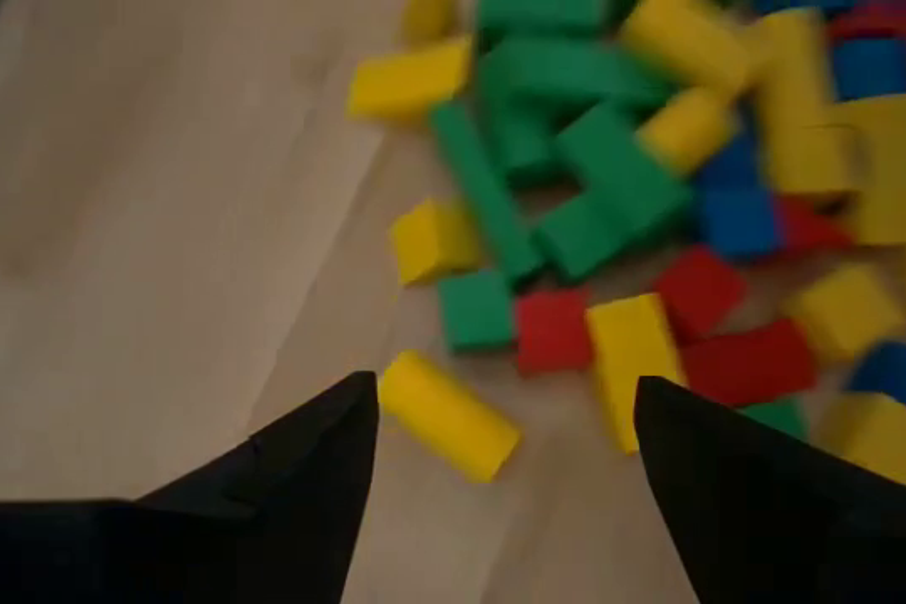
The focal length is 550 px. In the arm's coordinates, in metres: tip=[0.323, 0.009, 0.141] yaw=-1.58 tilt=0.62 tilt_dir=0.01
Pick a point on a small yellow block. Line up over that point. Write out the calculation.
Small yellow block: at (844, 309)
Spot straight below the gripper: (485, 423)
Offset right in the image: about 0.147 m
Offset up in the image: about 0.046 m
Image right, in the arm's axes = (cos(yaw), sin(yaw)) = (cos(-1.58), sin(-1.58)) = (-0.009, -1.000)
Image up, in the arm's axes = (-sin(yaw), cos(yaw)) = (1.000, -0.009)
Move = offset right * image right + offset up * image up = 0.147 * (-0.009, -1.000) + 0.046 * (1.000, -0.009) = (0.045, -0.147) m
Goal = tip + move = (0.323, 0.009) + (0.045, -0.147) = (0.368, -0.138) m
Distance to move = sqrt(0.045^2 + (-0.147)^2) = 0.154 m
Lined up before moving (within 0.02 m)? 0.154 >= 0.02, so no
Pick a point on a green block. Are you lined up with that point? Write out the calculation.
Green block: at (475, 294)
Spot straight below the gripper: (485, 423)
Offset right in the image: about -0.004 m
Offset up in the image: about 0.053 m
Image right, in the arm's axes = (cos(yaw), sin(yaw)) = (cos(-1.58), sin(-1.58)) = (-0.009, -1.000)
Image up, in the arm's axes = (-sin(yaw), cos(yaw)) = (1.000, -0.009)
Move = offset right * image right + offset up * image up = -0.004 * (-0.009, -1.000) + 0.053 * (1.000, -0.009) = (0.053, 0.004) m
Goal = tip + move = (0.323, 0.009) + (0.053, 0.004) = (0.376, 0.013) m
Distance to move = sqrt(0.053^2 + 0.004^2) = 0.053 m
Lined up (within 0.02 m)? 0.053 >= 0.02, so no
